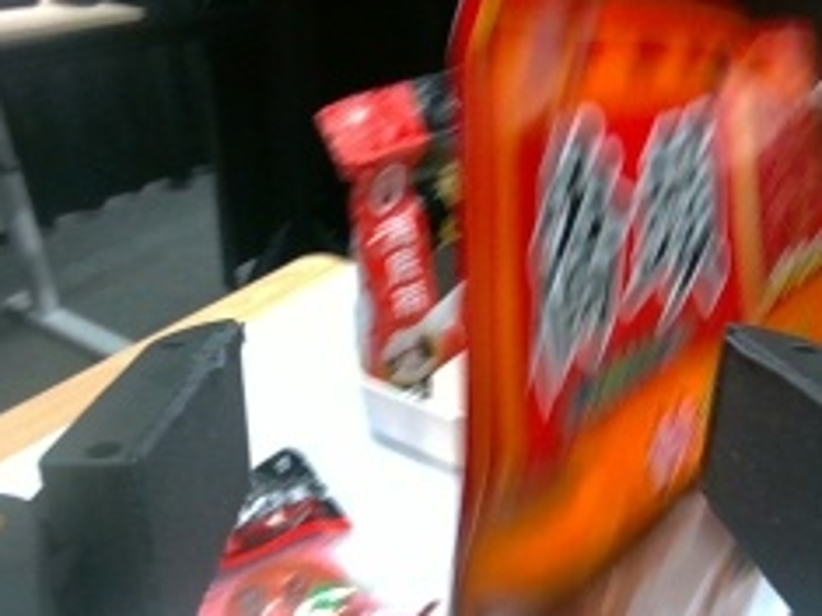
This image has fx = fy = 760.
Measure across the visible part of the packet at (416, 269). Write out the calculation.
Real size ≈ 16.3 cm
Endpoints: (382, 88), (435, 370)
Size in pixels = √((435 − 382)² + (370 − 88)²) = 287 px
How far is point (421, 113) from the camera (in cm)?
39.6
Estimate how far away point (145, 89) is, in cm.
238.7
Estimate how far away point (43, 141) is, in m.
2.18
